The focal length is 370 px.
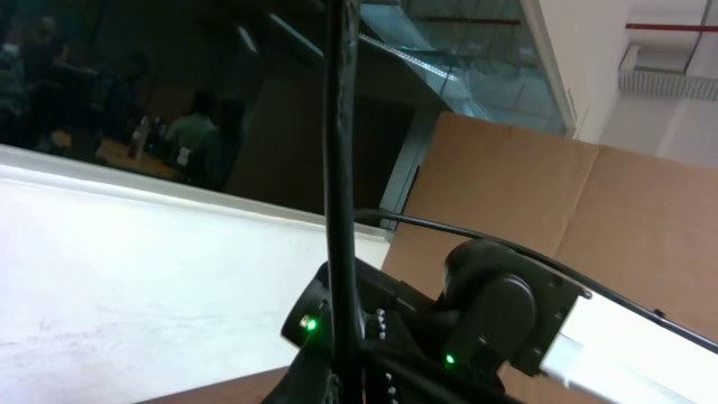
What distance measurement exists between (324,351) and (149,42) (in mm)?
578

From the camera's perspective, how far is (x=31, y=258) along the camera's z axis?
0.445m

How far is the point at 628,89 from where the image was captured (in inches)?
121.15

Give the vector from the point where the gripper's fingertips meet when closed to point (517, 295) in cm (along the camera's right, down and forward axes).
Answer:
(8.5, 1.7, 10.1)

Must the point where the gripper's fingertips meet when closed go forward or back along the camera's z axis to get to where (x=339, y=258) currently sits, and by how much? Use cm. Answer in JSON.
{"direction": "back", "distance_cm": 2.3}

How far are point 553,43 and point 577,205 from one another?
1020 mm

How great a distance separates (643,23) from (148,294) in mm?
3355

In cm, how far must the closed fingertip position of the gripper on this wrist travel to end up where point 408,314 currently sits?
12.7

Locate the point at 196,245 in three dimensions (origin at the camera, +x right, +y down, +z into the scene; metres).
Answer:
(-0.278, 0.072, 0.612)

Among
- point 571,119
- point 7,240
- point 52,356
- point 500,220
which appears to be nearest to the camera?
point 7,240

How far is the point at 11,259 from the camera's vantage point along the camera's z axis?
1.412 feet

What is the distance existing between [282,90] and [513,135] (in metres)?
0.580

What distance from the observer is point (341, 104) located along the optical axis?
68mm

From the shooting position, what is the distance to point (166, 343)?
62.8cm

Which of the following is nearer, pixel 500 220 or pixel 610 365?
pixel 610 365

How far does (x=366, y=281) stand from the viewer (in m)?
0.225

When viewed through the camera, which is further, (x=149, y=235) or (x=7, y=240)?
(x=149, y=235)

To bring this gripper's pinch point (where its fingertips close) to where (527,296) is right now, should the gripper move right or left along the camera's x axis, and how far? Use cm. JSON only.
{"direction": "right", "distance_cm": 9.1}

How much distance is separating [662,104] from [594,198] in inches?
122.55

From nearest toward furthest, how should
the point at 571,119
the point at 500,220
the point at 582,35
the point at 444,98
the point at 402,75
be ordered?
1. the point at 500,220
2. the point at 402,75
3. the point at 444,98
4. the point at 582,35
5. the point at 571,119

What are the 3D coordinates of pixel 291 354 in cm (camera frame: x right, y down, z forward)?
(-17.8, 38.1, 91.3)

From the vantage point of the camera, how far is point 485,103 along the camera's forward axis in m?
1.753

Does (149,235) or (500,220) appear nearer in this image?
(149,235)

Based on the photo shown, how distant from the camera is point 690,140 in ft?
9.600

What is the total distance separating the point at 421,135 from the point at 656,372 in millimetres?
957

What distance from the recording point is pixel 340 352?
72 millimetres

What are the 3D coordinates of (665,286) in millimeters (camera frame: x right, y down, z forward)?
(607, 168, 720)
